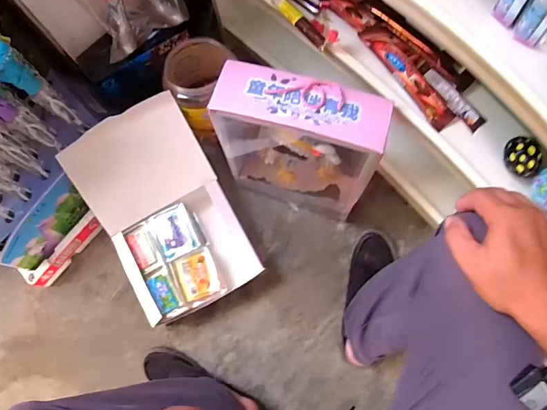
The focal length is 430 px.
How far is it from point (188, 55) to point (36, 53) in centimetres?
32.6

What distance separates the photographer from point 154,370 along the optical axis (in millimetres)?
799

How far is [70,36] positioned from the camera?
30.34 inches

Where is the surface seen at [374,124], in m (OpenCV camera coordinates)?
(0.140, -0.112, 0.570)

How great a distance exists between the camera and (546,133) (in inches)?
14.84

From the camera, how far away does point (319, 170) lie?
77.4 cm

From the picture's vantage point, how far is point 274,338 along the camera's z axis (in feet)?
2.757

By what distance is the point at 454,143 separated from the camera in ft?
1.940

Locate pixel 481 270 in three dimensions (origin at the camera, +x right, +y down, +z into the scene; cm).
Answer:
(17.7, 5.3, 32.6)

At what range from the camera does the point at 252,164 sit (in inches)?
33.33

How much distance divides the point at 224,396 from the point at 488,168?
58.4cm

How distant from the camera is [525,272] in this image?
0.996 ft

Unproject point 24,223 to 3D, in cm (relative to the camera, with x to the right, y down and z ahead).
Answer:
(-49.6, 3.1, 74.3)

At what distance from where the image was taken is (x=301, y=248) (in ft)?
2.893

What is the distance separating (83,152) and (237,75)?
356mm
